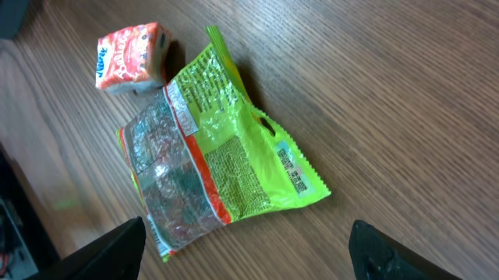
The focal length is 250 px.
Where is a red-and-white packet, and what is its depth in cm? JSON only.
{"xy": [132, 49], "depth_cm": 21.2}
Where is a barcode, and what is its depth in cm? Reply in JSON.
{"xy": [164, 249], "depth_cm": 22.3}
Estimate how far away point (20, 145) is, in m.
0.357
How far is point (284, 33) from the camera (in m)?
0.199
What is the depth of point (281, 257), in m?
0.202
